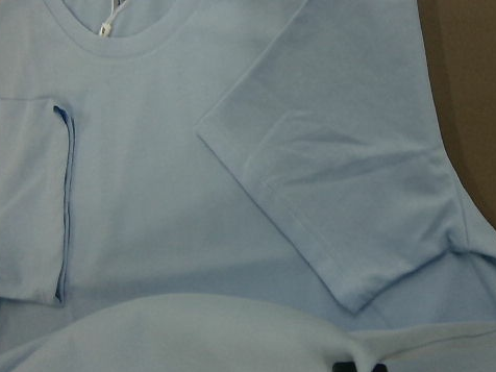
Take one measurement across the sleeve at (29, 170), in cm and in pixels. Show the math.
Real size ≈ 17.9 cm
Edge pixels: (29, 100), (29, 300)
Size in pixels = 300 - 100 = 200 px
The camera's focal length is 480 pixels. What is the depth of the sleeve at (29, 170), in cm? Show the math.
Distance = focal length × real size / size in pixels = 480 × 17.9 / 200 = 43.0 cm
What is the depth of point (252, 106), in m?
0.357
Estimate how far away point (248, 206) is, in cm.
35.7
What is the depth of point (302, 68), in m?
0.344
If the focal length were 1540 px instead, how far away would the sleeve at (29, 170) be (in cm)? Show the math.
Distance = focal length × real size / size in pixels = 1540 × 17.9 / 200 = 137.8 cm
